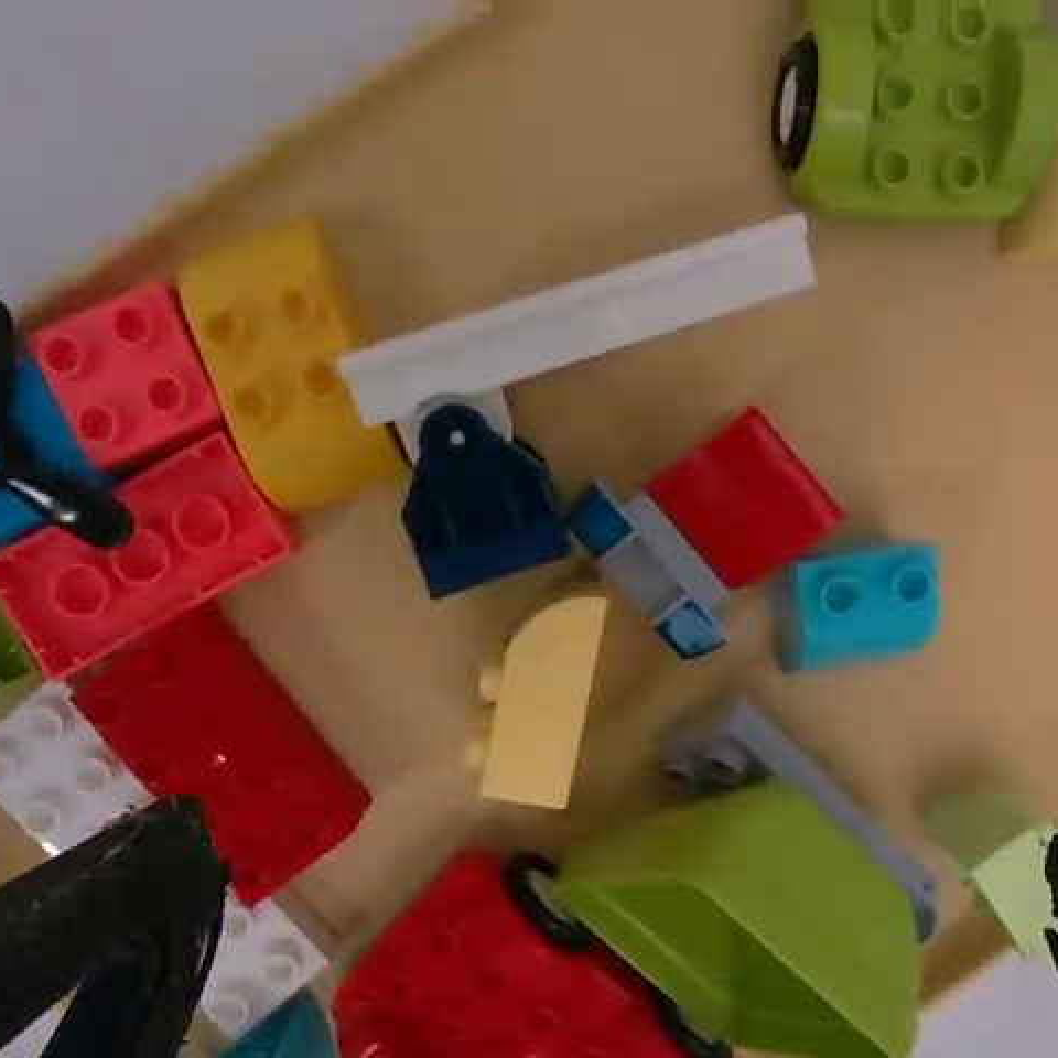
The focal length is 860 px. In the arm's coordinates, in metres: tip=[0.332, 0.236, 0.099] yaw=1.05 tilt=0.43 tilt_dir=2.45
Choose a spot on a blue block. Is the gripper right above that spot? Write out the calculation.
Blue block: at (849, 607)
Where the gripper would land: (594, 681)
Offset right in the image ≈ 0.058 m
Offset up in the image ≈ 0.015 m
Image right, in the arm's axes = (cos(yaw), sin(yaw)) = (cos(1.05), sin(1.05)) = (0.498, 0.867)
Image up, in the arm's axes = (-sin(yaw), cos(yaw)) = (-0.867, 0.498)
Move = offset right * image right + offset up * image up = 0.058 * (0.498, 0.867) + 0.015 * (-0.867, 0.498) = (0.016, 0.058) m
New position = tip + move = (0.332, 0.236) + (0.016, 0.058) = (0.348, 0.294) m
Length of the move = sqrt(0.016^2 + 0.058^2) = 0.060 m
Lined up (within 0.02 m)? 0.060 >= 0.02, so no
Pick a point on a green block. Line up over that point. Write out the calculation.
Green block: at (746, 904)
Where the gripper would land: (594, 681)
Offset right in the image ≈ 0.027 m
Offset up in the image ≈ -0.035 m
Image right, in the arm's axes = (cos(yaw), sin(yaw)) = (cos(1.05), sin(1.05)) = (0.498, 0.867)
Image up, in the arm's axes = (-sin(yaw), cos(yaw)) = (-0.867, 0.498)
Move = offset right * image right + offset up * image up = 0.027 * (0.498, 0.867) + (-0.035) * (-0.867, 0.498) = (0.044, 0.006) m
New position = tip + move = (0.332, 0.236) + (0.044, 0.006) = (0.376, 0.242) m
Length of the move = sqrt(0.044^2 + 0.006^2) = 0.044 m
Lined up before moving (within 0.02 m)? 0.044 >= 0.02, so no
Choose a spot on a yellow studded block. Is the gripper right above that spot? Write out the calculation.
Yellow studded block: at (270, 318)
Where the gripper would land: (594, 681)
Offset right in the image ≈ -0.070 m
Offset up in the image ≈ 0.080 m
Image right, in the arm's axes = (cos(yaw), sin(yaw)) = (cos(1.05), sin(1.05)) = (0.498, 0.867)
Image up, in the arm's axes = (-sin(yaw), cos(yaw)) = (-0.867, 0.498)
Move = offset right * image right + offset up * image up = -0.070 * (0.498, 0.867) + 0.080 * (-0.867, 0.498) = (-0.104, -0.021) m
New position = tip + move = (0.332, 0.236) + (-0.104, -0.021) = (0.228, 0.215) m
Length of the move = sqrt((-0.104)^2 + (-0.021)^2) = 0.106 m
Lined up (within 0.02 m)? 0.106 >= 0.02, so no
